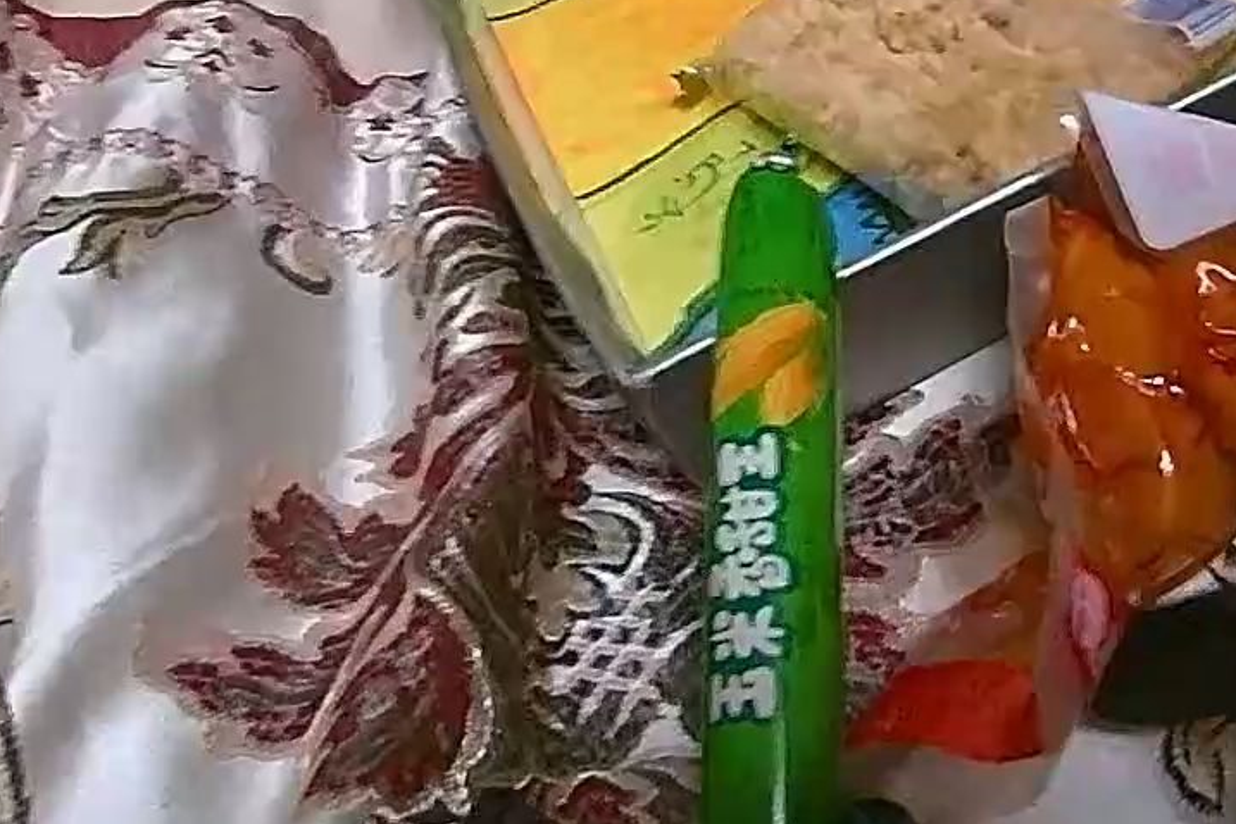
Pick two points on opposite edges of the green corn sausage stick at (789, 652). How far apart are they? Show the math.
True size ≈ 1.8 cm
Edges: (704, 653), (846, 652)
Size in pixels = √((846 − 704)² + (653 − 652)²) = 142 px
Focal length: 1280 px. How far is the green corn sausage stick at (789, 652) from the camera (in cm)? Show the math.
Distance = focal length × true size ÷ size in pixels = 1280 × 1.8 ÷ 142 = 16.2 cm
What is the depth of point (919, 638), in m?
0.187
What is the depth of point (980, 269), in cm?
20.2
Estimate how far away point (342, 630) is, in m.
0.192
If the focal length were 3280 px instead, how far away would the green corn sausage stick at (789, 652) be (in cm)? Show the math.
Distance = focal length × true size ÷ size in pixels = 3280 × 1.8 ÷ 142 = 41.6 cm
